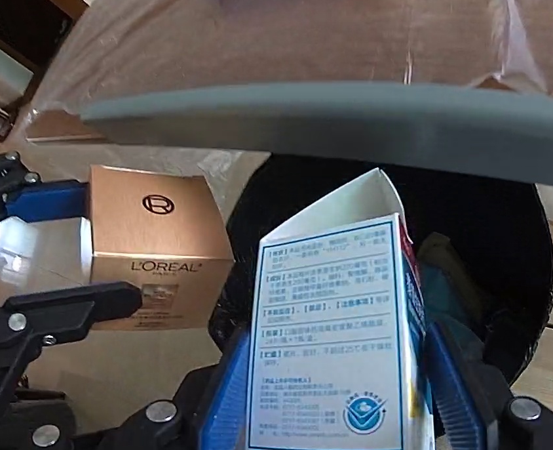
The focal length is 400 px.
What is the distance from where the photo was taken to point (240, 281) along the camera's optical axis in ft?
0.969

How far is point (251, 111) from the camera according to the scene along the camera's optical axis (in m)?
0.143

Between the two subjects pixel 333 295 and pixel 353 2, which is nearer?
pixel 333 295

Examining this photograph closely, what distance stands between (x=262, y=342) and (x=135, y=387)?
130.2cm

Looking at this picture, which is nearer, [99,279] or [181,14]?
[99,279]

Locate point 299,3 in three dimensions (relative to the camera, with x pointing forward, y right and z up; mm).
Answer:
(178, 7, 109)

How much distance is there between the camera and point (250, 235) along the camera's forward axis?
0.997 feet

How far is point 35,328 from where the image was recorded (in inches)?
4.63

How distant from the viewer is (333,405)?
0.287 ft

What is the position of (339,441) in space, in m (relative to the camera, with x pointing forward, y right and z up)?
(0.083, 0.013, -0.050)

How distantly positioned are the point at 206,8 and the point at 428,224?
26.9cm

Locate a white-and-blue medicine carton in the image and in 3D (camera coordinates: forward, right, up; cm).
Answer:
(335, 360), at (9.3, 1.4, -3.3)

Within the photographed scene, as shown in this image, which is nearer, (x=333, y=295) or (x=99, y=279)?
(x=333, y=295)

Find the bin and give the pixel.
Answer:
(495, 242)

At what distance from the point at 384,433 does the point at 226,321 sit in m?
0.209

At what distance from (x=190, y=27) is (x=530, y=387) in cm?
45.7

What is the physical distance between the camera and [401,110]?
111 mm

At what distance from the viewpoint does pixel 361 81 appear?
142mm

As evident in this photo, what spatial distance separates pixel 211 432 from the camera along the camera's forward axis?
74 mm
